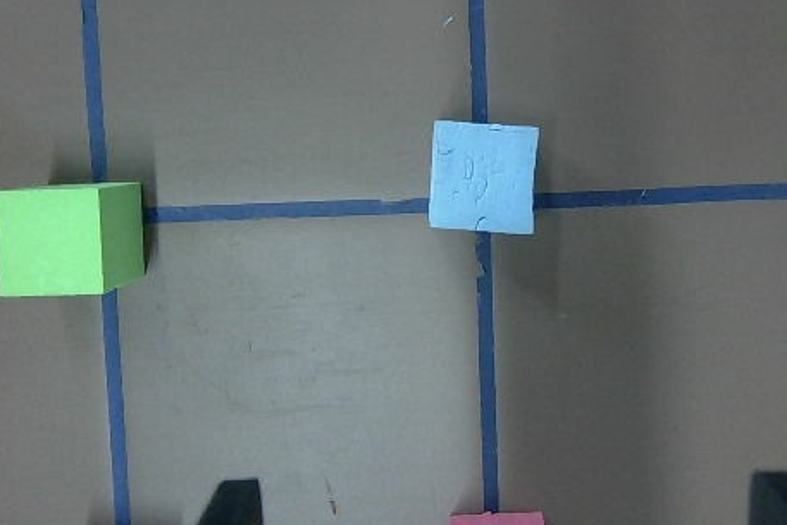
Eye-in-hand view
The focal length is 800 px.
### Estimate the straight-line distance from the gripper tips to the block seen at (64, 238). (in inches)
I'd put it at 14.8 in.

